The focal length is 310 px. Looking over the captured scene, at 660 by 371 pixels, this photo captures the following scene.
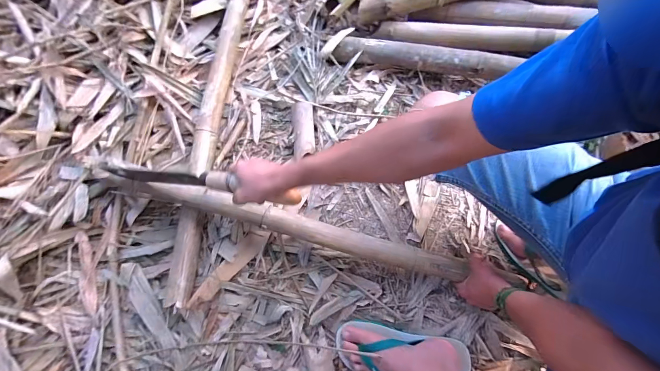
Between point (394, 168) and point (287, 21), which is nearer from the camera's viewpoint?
point (394, 168)

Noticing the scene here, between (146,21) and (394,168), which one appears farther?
(146,21)

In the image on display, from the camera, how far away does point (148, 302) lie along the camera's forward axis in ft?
2.167

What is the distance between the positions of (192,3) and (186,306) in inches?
31.01

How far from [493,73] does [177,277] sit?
941 millimetres

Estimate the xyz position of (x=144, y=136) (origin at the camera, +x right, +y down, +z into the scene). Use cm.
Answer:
(-43.3, -11.4, 71.9)

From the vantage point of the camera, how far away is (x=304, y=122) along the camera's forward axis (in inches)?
30.33

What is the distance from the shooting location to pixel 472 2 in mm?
935

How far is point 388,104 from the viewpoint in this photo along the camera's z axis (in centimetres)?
86.5

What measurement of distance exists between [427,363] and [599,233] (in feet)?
1.266

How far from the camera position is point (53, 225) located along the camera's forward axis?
642 millimetres

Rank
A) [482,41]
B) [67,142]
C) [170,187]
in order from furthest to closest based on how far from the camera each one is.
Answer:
[482,41] > [67,142] > [170,187]

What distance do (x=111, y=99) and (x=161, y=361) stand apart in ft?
1.984

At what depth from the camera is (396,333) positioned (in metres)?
0.647

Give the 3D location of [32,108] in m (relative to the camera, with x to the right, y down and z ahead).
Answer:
(-0.655, -0.171, 0.680)

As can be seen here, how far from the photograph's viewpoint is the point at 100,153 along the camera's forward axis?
0.683m

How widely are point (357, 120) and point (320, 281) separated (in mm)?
418

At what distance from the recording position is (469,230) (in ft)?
2.415

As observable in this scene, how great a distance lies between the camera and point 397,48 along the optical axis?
87.6 centimetres

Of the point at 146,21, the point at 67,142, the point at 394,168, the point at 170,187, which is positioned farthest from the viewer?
the point at 146,21

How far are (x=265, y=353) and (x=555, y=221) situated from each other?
596mm

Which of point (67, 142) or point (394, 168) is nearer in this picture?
point (394, 168)

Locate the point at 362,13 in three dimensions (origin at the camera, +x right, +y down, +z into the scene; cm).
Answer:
(9.5, -50.7, 90.8)
